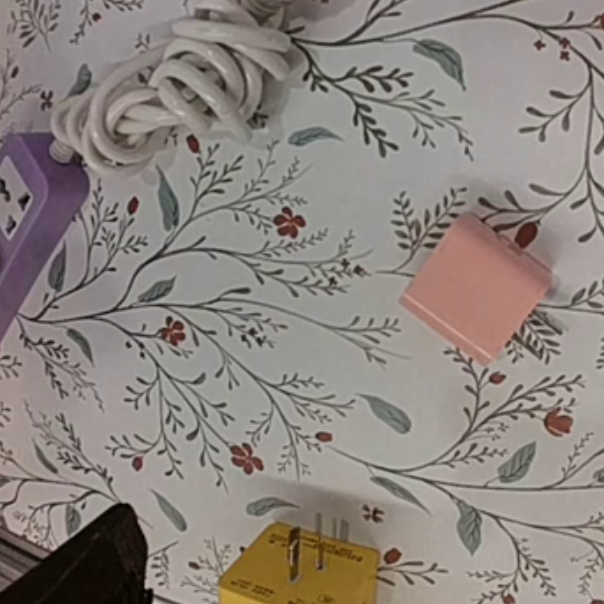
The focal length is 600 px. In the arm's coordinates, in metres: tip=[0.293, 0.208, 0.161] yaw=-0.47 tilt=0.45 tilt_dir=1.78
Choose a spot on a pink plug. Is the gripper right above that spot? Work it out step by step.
Pink plug: at (479, 284)
Where the gripper would land: (499, 348)
Error right in the picture ≈ -0.006 m
Error up in the picture ≈ 0.024 m
Picture right, in the arm's axes = (cos(yaw), sin(yaw)) = (cos(-0.47), sin(-0.47)) = (0.892, -0.453)
Picture up, in the arm's axes = (-sin(yaw), cos(yaw)) = (0.453, 0.892)
Move = error right × picture right + error up × picture up = -0.006 × (0.892, -0.453) + 0.024 × (0.453, 0.892) = (0.006, 0.024) m
Goal = tip + move = (0.293, 0.208) + (0.006, 0.024) = (0.299, 0.232) m
Distance to move = √(0.006² + 0.024²) = 0.025 m
Lined up (within 0.02 m)? 0.025 ≥ 0.02, so no
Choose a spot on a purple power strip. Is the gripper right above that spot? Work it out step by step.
Purple power strip: at (25, 208)
Where the gripper would land: (499, 348)
Error right in the picture ≈ -0.237 m
Error up in the picture ≈ 0.056 m
Picture right, in the arm's axes = (cos(yaw), sin(yaw)) = (cos(-0.47), sin(-0.47)) = (0.892, -0.453)
Picture up, in the arm's axes = (-sin(yaw), cos(yaw)) = (0.453, 0.892)
Move = error right × picture right + error up × picture up = -0.237 × (0.892, -0.453) + 0.056 × (0.453, 0.892) = (-0.186, 0.157) m
Goal = tip + move = (0.293, 0.208) + (-0.186, 0.157) = (0.107, 0.365) m
Distance to move = √((-0.186)² + 0.157²) = 0.243 m
Lined up (within 0.02 m)? 0.243 ≥ 0.02, so no
